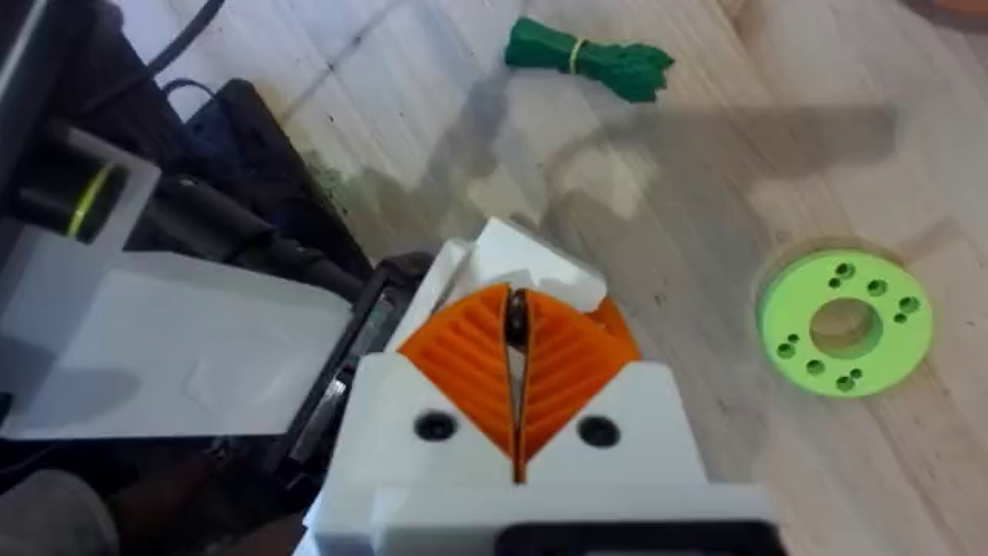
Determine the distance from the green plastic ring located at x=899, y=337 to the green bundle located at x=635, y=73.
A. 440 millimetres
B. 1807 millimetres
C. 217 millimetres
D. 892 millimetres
C. 217 millimetres
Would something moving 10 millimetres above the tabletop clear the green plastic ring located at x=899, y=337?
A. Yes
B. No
B. No
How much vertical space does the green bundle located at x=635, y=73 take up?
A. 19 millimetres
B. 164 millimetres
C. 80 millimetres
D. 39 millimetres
A. 19 millimetres
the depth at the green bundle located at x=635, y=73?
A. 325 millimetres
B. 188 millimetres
A. 325 millimetres
